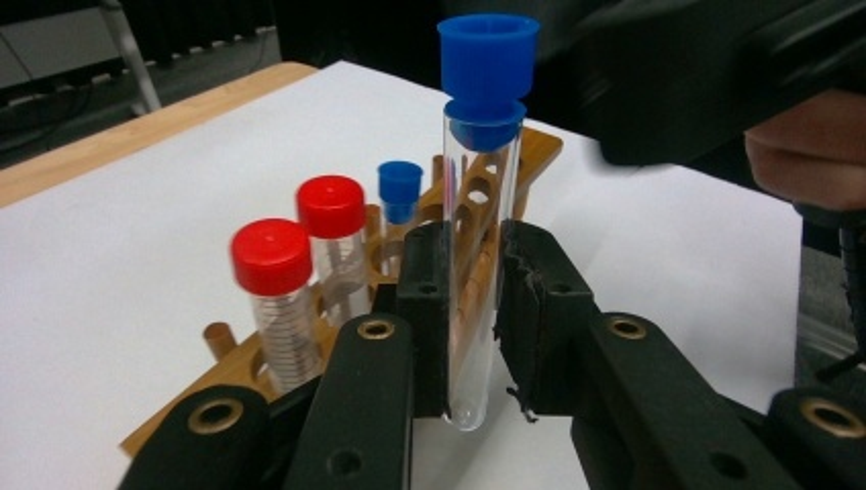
Q: Can you tell me if the blue cap located at (401, 174) is narrow enough for a gripper that opens to 3.3 cm?
A: Yes
Q: To get the blue cap located at (401, 174) over to the blue-capped tube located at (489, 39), would it have to move closer to the camera or farther from the camera?
A: Closer
